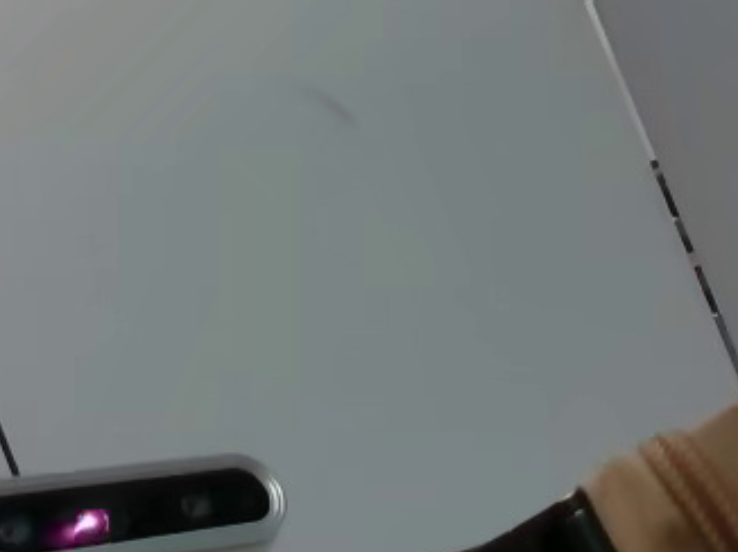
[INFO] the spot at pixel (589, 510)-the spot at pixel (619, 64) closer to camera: The spot at pixel (589, 510)
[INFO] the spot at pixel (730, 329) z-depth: 782mm
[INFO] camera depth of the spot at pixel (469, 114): 767mm
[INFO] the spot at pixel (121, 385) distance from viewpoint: 730mm
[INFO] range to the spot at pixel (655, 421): 777mm
